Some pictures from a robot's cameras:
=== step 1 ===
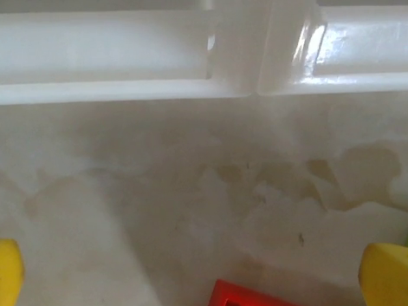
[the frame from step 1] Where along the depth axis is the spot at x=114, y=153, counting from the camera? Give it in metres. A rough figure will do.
0.13m
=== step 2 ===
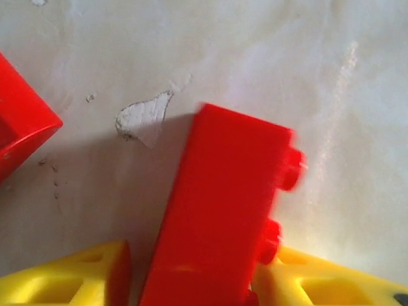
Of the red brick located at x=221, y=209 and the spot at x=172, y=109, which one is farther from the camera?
The spot at x=172, y=109
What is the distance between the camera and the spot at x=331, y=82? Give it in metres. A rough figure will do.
0.10m
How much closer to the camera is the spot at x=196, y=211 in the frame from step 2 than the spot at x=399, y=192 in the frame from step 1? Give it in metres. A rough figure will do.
0.07m
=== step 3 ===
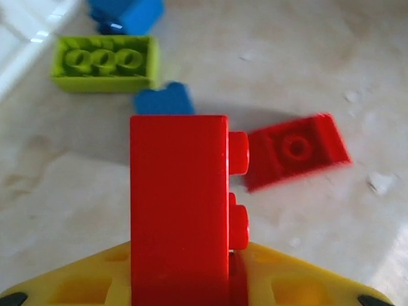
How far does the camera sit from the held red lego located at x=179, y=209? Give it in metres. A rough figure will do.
0.07m
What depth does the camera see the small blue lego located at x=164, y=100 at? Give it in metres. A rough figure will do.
0.19m
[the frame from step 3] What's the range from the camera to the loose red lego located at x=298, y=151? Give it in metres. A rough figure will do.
0.19m
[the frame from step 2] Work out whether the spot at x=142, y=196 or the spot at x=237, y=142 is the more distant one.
The spot at x=142, y=196
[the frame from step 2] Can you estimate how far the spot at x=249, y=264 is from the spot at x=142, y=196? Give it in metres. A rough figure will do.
0.04m
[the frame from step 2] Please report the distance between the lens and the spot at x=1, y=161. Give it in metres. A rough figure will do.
0.08m
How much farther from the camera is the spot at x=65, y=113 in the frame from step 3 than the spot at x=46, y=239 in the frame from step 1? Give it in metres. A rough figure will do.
0.10m
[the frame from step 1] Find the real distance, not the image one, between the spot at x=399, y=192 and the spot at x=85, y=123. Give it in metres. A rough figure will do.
0.13m
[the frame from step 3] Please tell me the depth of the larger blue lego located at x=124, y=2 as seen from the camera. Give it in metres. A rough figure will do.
0.21m
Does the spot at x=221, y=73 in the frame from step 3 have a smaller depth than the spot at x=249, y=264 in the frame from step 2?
No
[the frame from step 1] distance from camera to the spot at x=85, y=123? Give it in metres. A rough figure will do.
0.13m
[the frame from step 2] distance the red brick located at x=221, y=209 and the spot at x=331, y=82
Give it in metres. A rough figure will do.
0.05m
